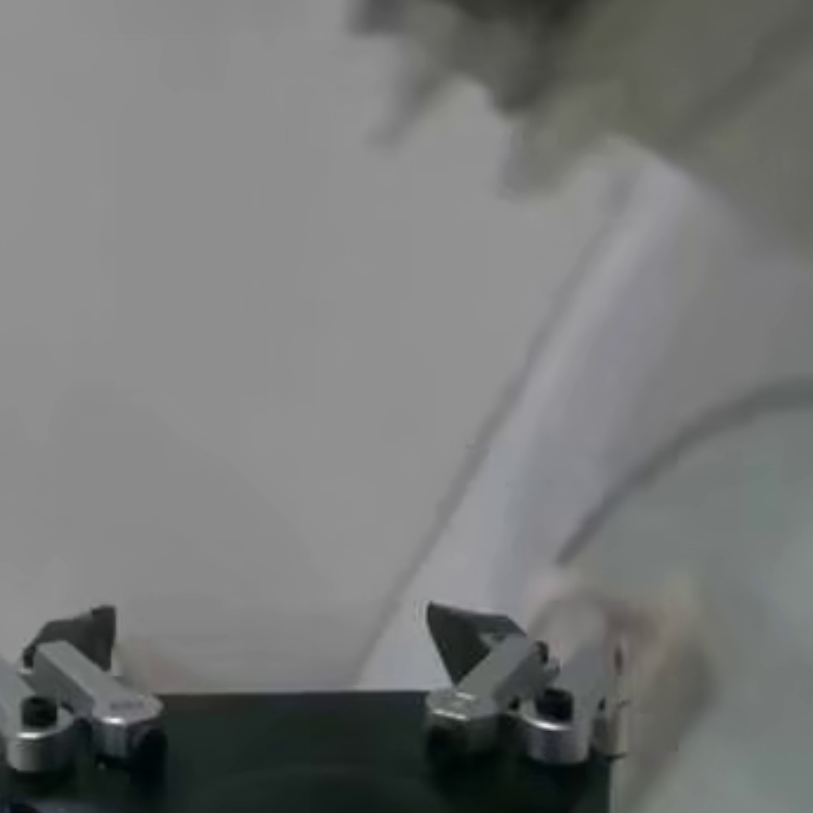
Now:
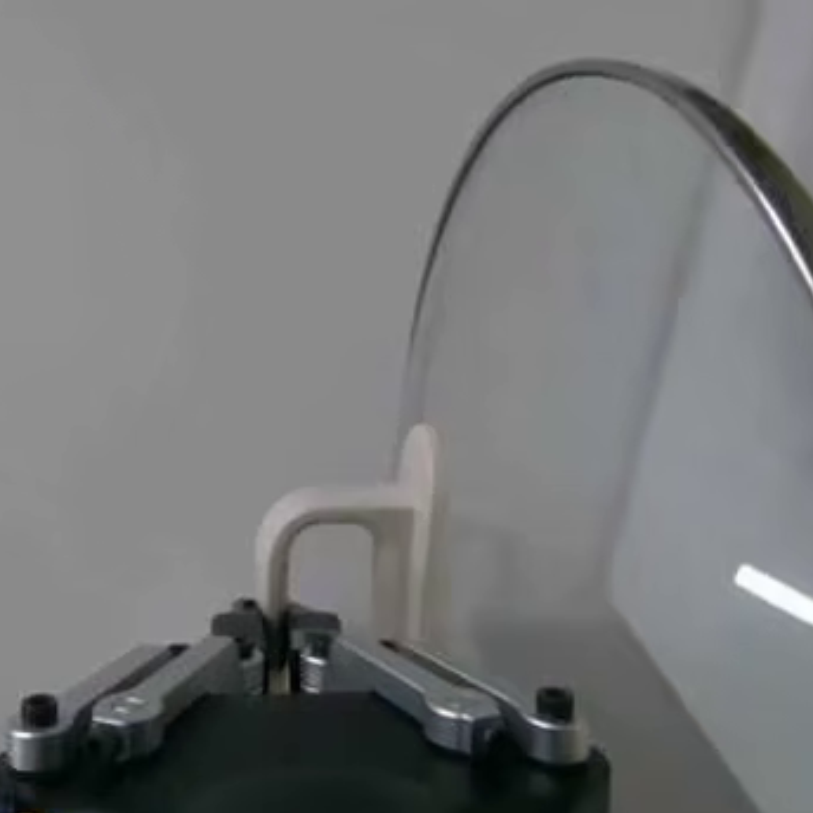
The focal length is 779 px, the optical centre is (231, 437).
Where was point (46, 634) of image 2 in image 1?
out of view
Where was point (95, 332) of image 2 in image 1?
[7, 303]
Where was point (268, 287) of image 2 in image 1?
[160, 319]
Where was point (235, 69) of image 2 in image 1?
[192, 139]
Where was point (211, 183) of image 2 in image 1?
[144, 219]
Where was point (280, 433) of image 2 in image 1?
[129, 446]
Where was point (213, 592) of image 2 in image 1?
[26, 566]
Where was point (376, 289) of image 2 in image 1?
[247, 354]
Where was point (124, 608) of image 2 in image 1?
out of view
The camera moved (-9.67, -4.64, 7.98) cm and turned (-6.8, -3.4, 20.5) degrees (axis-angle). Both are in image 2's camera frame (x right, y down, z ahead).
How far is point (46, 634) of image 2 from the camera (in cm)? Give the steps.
Same point in image 1: out of view, so can't triangulate
Estimated depth ≈ 69.8 cm
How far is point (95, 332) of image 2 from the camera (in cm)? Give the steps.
Same point in image 1: (7, 303)
Lens distortion: small
Corrected for the turn = (7, 303) rotated by (6.8, 3.4, -20.5) degrees = (2, 291)
Shift in x = 2 - 95 = -93 px
Pixels from centre = 2 - 231 = -229 px
Depth = (focal length · move right - pixels from centre · move ahead) / shift = (779 · (-9.67) - (-229) · 7.98) / (-93) = (-7532.93 - (-1827.42)) / (-93) = -5705.51 / (-93) = 61.3 cm
